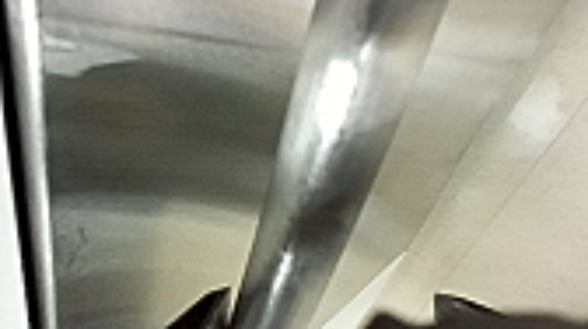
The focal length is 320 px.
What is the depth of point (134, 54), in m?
0.121
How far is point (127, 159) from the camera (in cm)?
14.5
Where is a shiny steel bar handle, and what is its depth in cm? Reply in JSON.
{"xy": [369, 33], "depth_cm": 7.3}
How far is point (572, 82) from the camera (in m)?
0.634
